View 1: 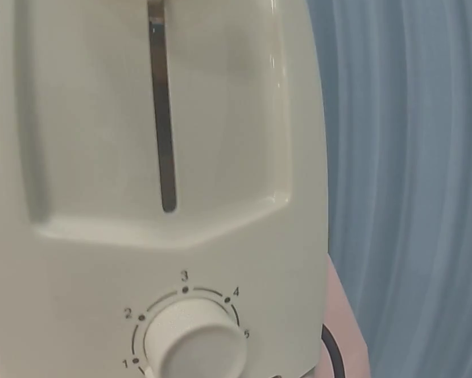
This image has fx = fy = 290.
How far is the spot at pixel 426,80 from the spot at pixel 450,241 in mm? 412
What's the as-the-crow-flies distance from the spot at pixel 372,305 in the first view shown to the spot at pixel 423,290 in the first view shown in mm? 158
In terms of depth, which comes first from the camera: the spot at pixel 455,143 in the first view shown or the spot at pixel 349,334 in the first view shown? spot at pixel 349,334 in the first view shown
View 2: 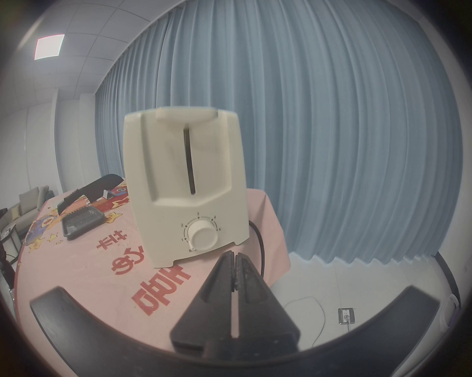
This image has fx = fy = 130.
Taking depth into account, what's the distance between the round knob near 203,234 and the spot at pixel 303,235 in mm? 1032
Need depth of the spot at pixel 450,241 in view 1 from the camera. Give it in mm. 701
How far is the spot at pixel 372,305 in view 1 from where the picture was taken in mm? 818
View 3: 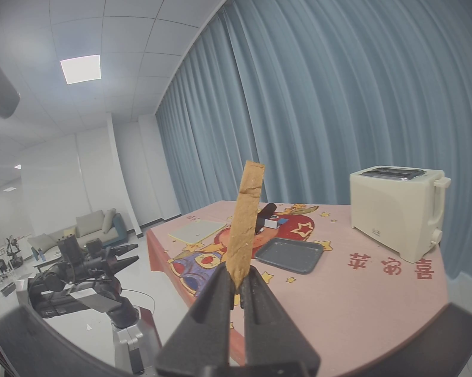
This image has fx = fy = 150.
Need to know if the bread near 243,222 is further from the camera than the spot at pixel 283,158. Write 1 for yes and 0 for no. 0
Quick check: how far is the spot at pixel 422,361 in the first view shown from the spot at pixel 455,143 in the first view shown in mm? 646
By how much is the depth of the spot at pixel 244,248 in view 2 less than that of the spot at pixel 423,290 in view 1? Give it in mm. 581
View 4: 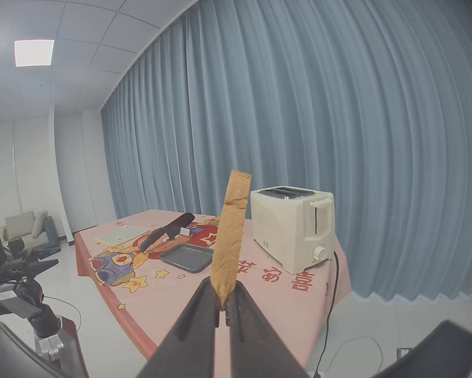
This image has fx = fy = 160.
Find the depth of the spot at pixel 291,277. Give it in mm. 313
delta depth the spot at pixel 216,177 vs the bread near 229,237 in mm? 1297
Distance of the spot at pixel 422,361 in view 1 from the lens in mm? 753
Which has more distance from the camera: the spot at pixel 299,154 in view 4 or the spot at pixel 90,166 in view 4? spot at pixel 90,166 in view 4
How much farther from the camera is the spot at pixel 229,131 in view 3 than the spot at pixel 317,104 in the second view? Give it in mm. 1047
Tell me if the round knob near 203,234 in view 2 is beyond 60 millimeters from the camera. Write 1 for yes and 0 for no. 1
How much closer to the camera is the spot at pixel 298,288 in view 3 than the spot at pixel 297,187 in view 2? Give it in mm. 537
